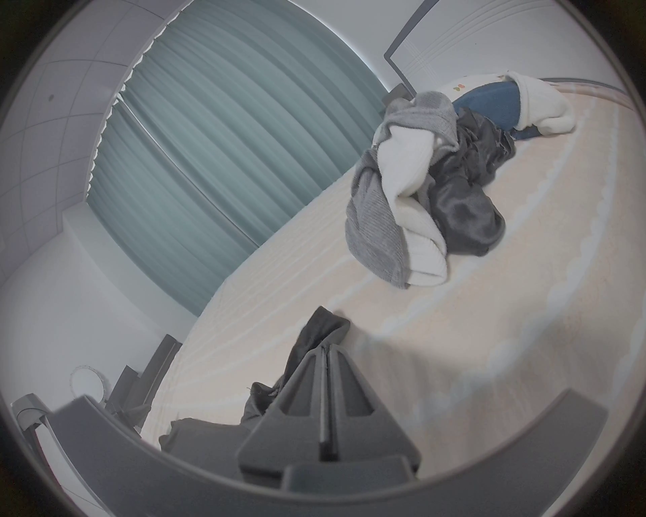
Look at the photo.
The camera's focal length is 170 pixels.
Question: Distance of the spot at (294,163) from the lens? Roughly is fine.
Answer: 1275 mm

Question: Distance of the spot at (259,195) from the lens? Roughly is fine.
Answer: 1392 mm

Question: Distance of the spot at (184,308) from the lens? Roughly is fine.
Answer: 1986 mm

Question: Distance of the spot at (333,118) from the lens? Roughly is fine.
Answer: 1126 mm

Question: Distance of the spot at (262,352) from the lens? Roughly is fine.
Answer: 254 mm

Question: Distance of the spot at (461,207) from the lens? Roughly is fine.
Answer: 125 mm

